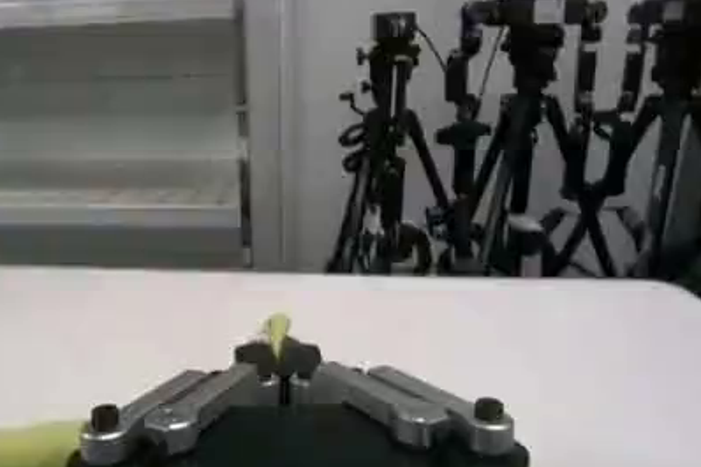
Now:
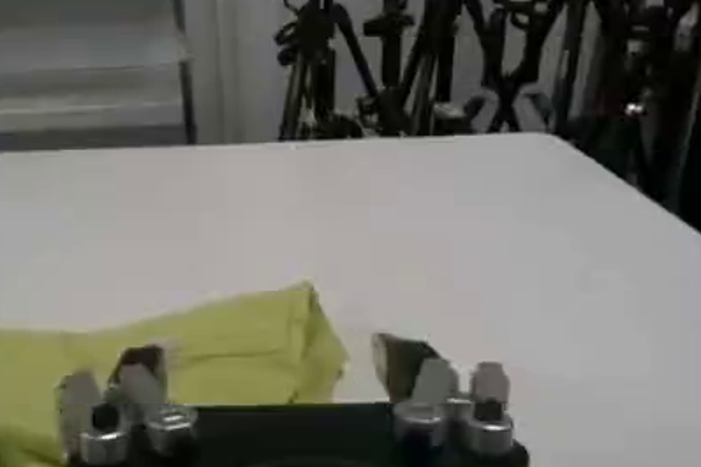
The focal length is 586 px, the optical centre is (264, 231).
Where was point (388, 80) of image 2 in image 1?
[460, 189]
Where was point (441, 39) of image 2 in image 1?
[519, 150]
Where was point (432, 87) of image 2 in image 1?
[507, 197]
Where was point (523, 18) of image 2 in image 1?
[608, 128]
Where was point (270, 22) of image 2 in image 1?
[335, 122]
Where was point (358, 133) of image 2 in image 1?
[425, 242]
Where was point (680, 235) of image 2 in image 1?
out of view
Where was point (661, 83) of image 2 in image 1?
out of view
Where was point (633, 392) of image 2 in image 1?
out of view
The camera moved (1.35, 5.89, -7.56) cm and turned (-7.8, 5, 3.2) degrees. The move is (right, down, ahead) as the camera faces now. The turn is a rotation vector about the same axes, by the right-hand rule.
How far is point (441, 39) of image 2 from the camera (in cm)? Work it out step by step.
In image 1: (519, 150)
Lens distortion: small
Without the rotation = (519, 150) rotated by (7.8, -5, -3.2) degrees = (460, 58)
Disparity in x = 460 - 441 = 19 px
Pixels from centre = 460 - 264 = 196 px
Depth = (focal length * move right - pixels from centre * move ahead) / disparity = (586 * 1.35 - 196 * (-7.56)) / 19 = (791.1 - (-1481.76)) / 19 = 2272.86 / 19 = 119.6 cm
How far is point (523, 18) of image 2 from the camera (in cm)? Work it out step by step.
In image 1: (608, 128)
Lens distortion: small
Without the rotation = (608, 128) rotated by (7.8, -5, -3.2) degrees = (545, 32)
Disparity in x = 545 - 523 = 22 px
Pixels from centre = 545 - 264 = 281 px
Depth = (focal length * move right - pixels from centre * move ahead) / disparity = (586 * 1.35 - 281 * (-7.56)) / 22 = (791.1 - (-2124.36)) / 22 = 2915.46 / 22 = 132.5 cm
